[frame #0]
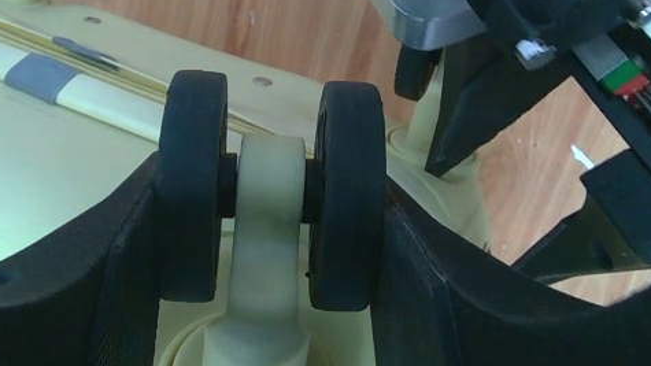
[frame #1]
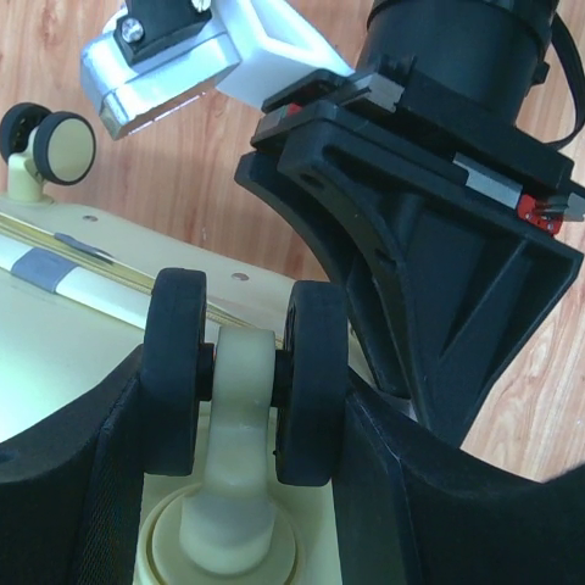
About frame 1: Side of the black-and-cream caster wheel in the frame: left.
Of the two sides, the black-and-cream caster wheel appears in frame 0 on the left.
